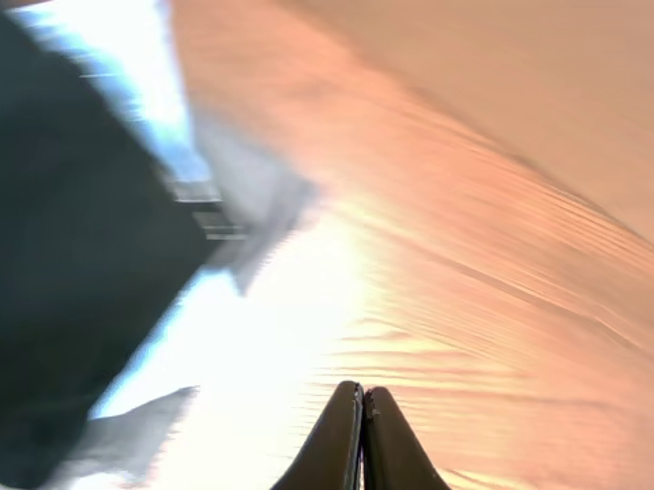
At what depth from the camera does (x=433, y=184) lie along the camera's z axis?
0.468 m

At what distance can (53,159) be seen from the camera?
0.319m

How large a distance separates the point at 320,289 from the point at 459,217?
184mm

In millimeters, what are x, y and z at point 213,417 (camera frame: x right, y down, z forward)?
(-89, 136, 357)

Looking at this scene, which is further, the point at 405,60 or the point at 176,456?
the point at 405,60

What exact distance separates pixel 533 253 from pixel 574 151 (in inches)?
5.08

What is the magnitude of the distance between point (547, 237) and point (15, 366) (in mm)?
543

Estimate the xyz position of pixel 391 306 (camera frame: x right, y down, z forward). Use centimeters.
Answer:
(6.5, 6.1, 43.4)

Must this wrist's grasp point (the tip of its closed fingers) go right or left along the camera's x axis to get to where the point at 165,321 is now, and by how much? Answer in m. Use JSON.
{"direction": "left", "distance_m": 0.127}

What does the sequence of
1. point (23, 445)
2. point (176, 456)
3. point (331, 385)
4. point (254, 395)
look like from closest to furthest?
1. point (23, 445)
2. point (176, 456)
3. point (254, 395)
4. point (331, 385)

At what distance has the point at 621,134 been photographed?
1.381 feet

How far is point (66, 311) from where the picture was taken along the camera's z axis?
1.032ft

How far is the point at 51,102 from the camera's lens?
321mm

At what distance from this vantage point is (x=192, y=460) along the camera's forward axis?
34.8 centimetres

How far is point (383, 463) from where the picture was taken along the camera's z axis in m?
0.061

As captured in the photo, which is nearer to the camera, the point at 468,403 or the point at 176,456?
the point at 176,456

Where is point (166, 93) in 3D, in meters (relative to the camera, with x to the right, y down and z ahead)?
(-0.125, -0.119, 0.359)

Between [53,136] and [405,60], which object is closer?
[53,136]

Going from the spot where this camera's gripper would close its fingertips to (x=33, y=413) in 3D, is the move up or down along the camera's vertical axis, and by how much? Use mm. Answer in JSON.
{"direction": "down", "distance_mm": 76}

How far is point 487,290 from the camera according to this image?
0.489m

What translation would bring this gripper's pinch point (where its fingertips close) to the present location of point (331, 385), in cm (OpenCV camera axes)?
(-0.2, 9.4, 30.7)

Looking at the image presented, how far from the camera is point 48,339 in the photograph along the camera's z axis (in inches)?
12.18

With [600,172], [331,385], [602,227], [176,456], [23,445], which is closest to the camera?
[23,445]

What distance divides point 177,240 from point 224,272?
4.4 cm

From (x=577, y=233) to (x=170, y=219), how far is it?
50.3cm

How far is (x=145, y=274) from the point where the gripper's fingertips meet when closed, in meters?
0.281

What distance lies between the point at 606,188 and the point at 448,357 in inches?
12.17
